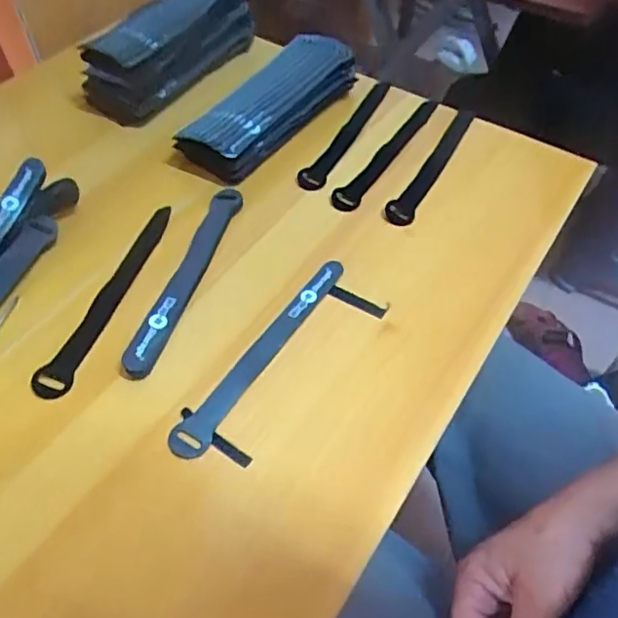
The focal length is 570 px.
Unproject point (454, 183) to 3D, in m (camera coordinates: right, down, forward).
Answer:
(0.136, -0.117, 0.534)

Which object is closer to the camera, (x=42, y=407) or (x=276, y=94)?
(x=42, y=407)

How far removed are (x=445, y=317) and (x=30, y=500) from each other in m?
0.319

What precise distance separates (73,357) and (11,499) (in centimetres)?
10.6

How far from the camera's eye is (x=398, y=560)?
1.523 ft

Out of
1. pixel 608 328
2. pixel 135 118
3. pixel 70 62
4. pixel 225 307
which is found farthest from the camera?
pixel 608 328

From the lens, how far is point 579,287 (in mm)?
1135

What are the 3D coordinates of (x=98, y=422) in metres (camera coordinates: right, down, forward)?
(-0.146, 0.079, 0.398)

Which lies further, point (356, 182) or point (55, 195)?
point (356, 182)

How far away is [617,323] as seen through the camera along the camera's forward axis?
1134 millimetres

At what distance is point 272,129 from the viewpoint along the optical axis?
549 millimetres

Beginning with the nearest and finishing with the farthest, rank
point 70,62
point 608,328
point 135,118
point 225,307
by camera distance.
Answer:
point 225,307, point 135,118, point 70,62, point 608,328

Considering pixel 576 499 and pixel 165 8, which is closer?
pixel 576 499

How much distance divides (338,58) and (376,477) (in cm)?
42.2

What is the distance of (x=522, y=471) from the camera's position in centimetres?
55.6

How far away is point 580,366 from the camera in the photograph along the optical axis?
40.23 inches

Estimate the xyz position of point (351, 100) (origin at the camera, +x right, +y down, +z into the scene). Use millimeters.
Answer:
(45, -223, 615)

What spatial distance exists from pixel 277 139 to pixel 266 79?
0.284 feet

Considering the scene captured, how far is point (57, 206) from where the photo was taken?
0.485 metres

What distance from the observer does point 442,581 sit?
463 mm

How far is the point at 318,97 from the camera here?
0.613 m

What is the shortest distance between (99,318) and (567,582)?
0.380m

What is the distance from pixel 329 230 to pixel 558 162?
26.2 cm
